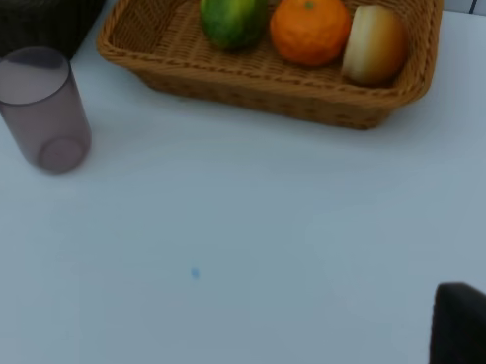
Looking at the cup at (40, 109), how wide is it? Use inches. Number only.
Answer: 2.3
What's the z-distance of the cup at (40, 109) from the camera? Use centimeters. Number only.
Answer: 42.0
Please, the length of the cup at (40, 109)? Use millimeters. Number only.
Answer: 101
